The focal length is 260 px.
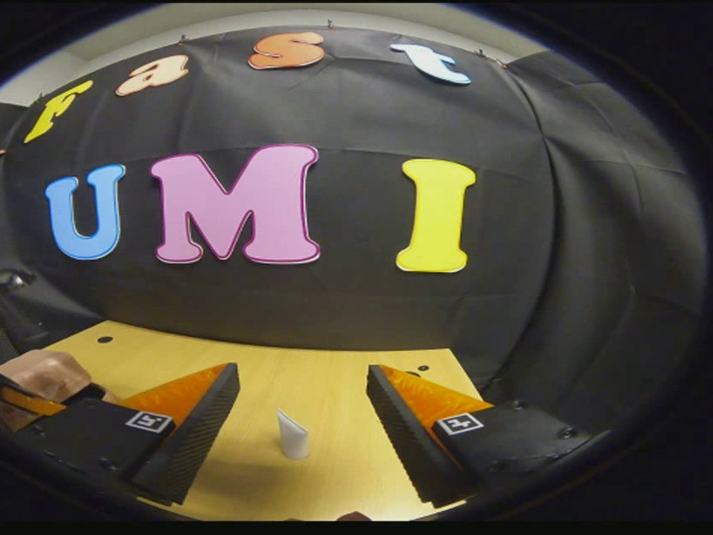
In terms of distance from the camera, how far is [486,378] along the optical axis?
704 mm

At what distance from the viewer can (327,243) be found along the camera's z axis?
1.607 feet

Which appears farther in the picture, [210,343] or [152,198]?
[210,343]

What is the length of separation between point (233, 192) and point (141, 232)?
0.861 feet

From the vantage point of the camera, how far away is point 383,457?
0.947ft

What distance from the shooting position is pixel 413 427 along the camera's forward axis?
0.254 feet

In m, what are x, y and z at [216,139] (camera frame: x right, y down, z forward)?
(-0.255, -0.298, 0.383)

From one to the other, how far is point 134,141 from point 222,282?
1.552 ft

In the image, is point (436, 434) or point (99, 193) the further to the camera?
point (99, 193)

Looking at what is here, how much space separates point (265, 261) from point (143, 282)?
34.8cm

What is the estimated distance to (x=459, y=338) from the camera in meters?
0.617

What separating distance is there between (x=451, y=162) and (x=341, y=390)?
56.9cm

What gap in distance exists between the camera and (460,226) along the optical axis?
0.502 m

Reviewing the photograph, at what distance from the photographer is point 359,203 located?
0.468 meters

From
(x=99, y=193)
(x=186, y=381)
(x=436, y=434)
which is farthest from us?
(x=99, y=193)

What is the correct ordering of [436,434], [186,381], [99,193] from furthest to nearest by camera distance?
[99,193] → [186,381] → [436,434]

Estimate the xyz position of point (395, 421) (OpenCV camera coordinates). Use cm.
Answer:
(2.2, 7.5, 9.2)

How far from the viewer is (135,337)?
1.656 feet

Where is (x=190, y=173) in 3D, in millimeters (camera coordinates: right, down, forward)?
(-317, -225, 399)

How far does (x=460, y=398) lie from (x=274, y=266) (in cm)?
45.8

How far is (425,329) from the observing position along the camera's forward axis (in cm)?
59.4

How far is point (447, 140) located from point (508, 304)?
18.86 inches
